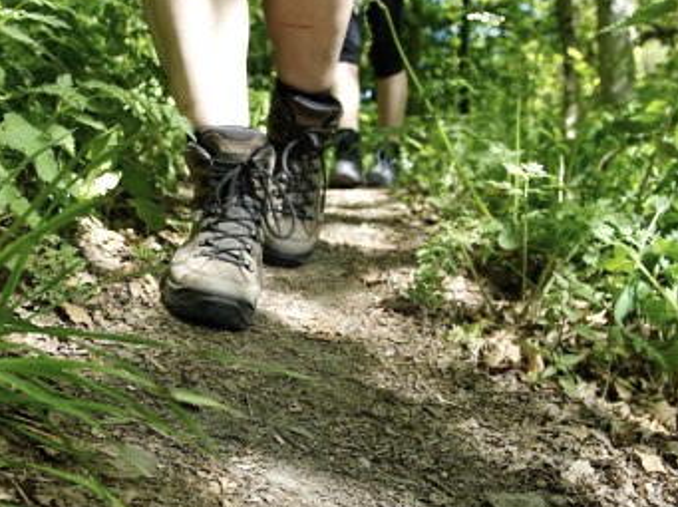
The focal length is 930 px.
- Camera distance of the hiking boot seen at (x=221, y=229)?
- 0.951 m.
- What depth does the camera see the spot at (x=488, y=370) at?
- 0.944 m.
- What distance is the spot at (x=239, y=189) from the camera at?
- 0.972 m.
